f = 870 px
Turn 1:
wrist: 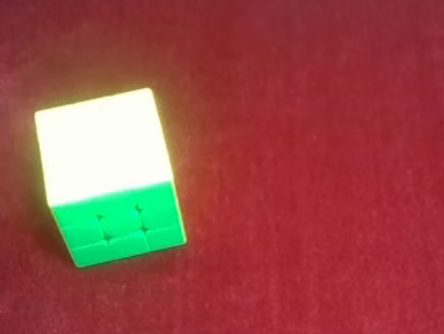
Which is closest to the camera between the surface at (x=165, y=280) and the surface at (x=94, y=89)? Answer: the surface at (x=165, y=280)
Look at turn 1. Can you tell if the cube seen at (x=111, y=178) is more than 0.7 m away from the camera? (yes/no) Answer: no
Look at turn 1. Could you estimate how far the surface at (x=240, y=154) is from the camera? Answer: 0.460 m
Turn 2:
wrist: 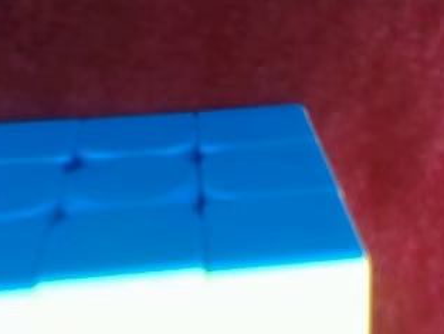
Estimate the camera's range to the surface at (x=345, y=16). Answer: 0.146 m
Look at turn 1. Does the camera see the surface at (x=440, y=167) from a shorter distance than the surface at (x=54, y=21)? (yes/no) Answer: yes
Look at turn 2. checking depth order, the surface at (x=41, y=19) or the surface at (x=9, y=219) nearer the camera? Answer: the surface at (x=9, y=219)
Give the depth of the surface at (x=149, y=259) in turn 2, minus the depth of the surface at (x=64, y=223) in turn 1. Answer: -0.290 m
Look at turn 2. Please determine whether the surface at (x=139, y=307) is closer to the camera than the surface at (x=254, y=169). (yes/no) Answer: yes
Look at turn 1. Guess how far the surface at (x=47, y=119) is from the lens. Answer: 0.409 m
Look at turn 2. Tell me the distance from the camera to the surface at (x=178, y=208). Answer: 0.112 m
